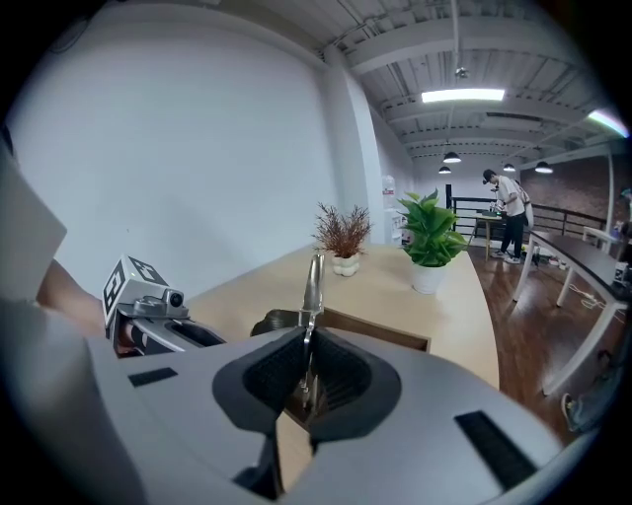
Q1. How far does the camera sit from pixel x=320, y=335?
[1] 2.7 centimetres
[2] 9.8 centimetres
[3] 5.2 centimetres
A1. [2] 9.8 centimetres

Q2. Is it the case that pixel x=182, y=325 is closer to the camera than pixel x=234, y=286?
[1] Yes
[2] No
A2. [1] Yes

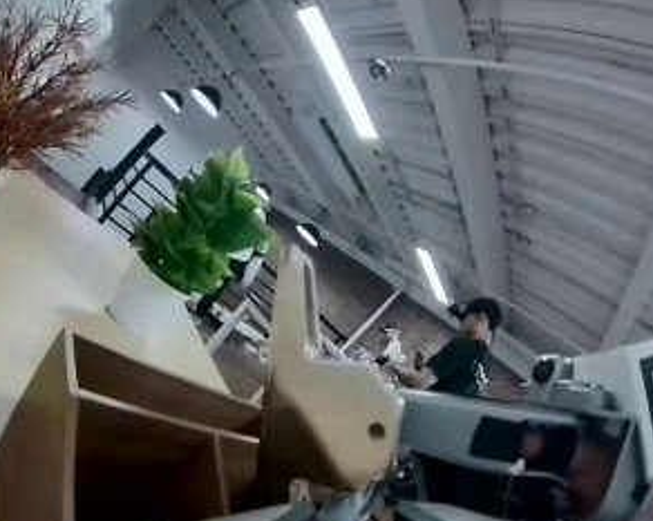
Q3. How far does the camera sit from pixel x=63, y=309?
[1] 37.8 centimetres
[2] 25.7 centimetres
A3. [1] 37.8 centimetres

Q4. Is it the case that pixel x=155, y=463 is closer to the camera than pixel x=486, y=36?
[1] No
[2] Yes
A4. [2] Yes

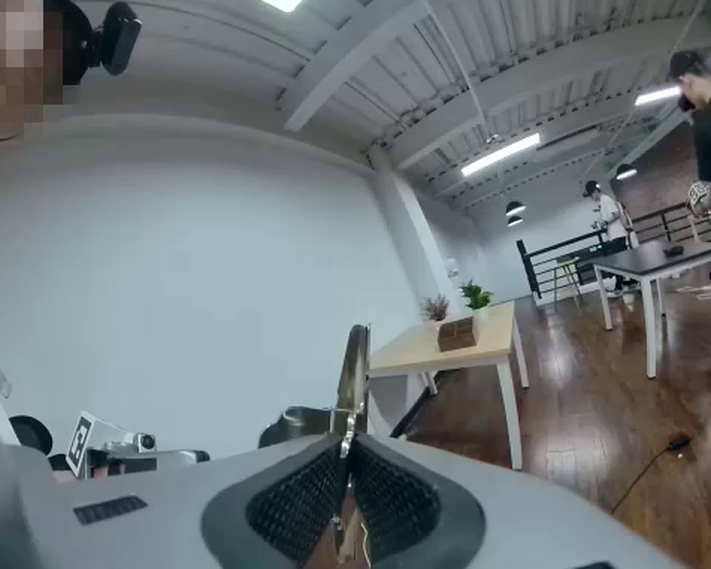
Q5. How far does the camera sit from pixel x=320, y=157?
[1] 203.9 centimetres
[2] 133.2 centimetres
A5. [1] 203.9 centimetres

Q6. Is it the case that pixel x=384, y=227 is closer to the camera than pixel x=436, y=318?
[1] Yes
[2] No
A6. [2] No

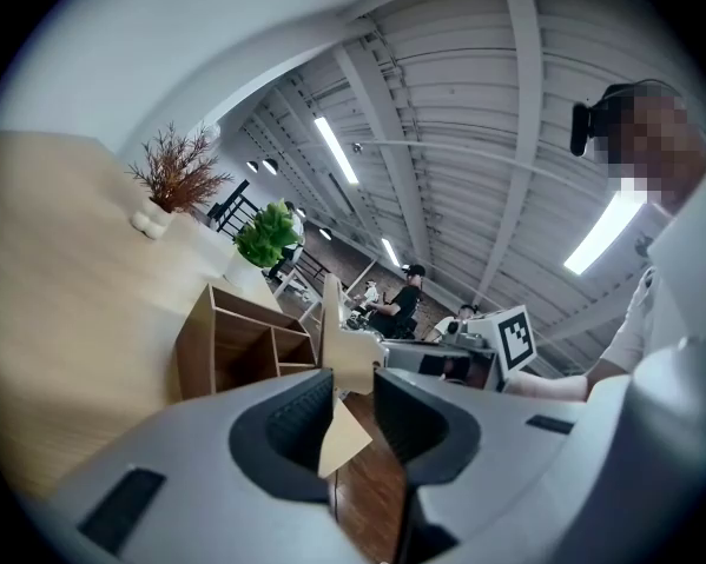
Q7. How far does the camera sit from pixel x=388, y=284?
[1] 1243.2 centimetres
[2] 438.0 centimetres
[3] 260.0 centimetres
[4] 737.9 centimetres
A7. [2] 438.0 centimetres

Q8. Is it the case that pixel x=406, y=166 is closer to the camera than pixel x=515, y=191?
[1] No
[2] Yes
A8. [1] No

